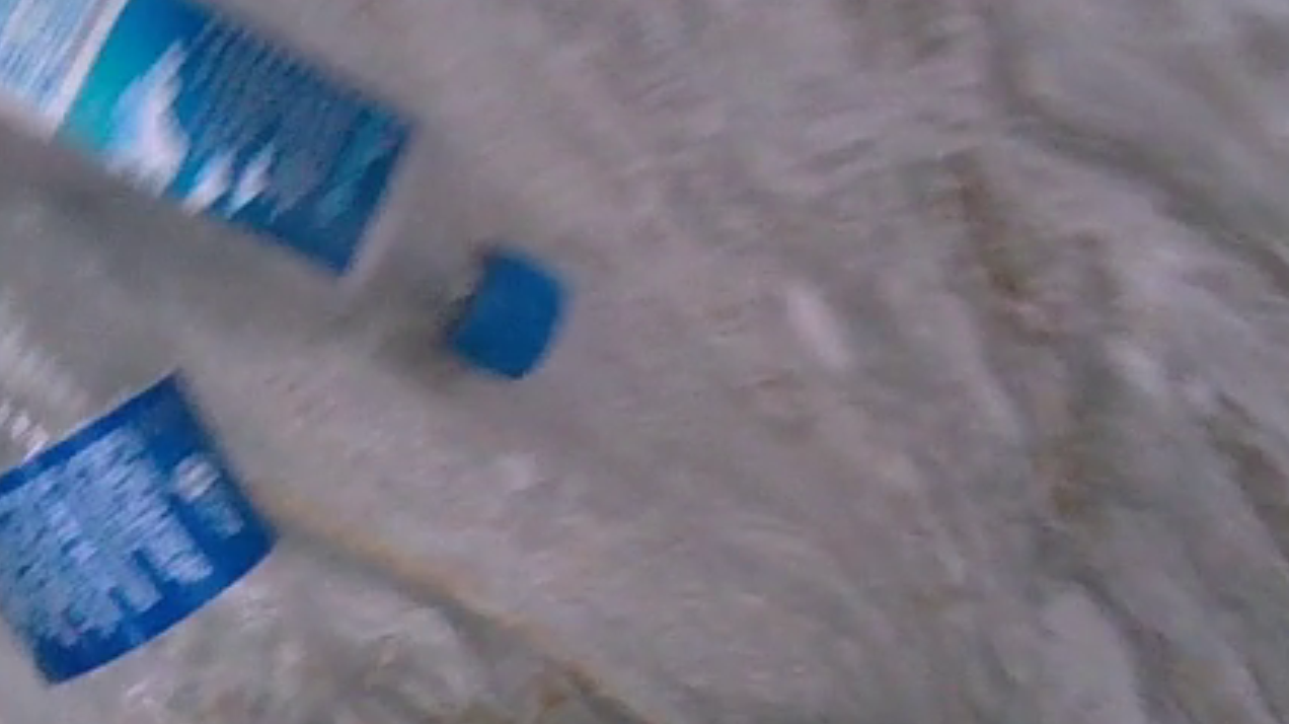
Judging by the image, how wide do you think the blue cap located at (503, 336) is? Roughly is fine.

Approx. 2 cm

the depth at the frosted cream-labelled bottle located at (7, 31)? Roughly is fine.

Approx. 23 cm

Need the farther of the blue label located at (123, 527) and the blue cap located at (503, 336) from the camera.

The blue cap

